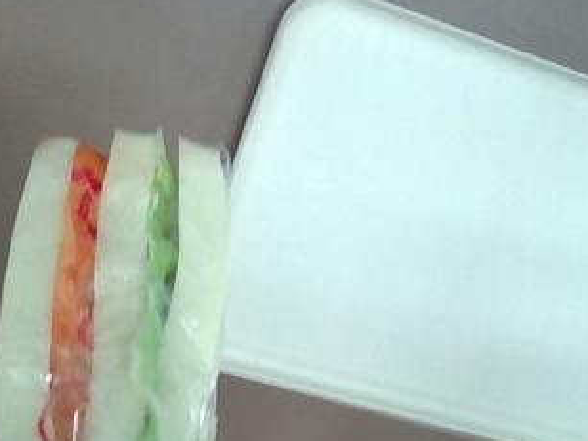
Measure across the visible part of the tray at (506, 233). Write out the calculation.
Real size ≈ 27.1 cm
Edge pixels: (424, 424), (550, 63)
Apparent size = sqrt((550 - 424)^2 + (424 - 63)^2) = 382 px
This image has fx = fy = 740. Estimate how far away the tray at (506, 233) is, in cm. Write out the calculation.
Distance from the camera = focal length * real size / apparent size = 740 * 27.1 / 382 = 52.5 cm
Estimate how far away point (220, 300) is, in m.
0.131
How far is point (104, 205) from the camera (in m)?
0.136
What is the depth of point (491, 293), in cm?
52.8
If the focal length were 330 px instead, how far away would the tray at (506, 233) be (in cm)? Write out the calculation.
Distance from the camera = focal length * real size / apparent size = 330 * 27.1 / 382 = 23.4 cm
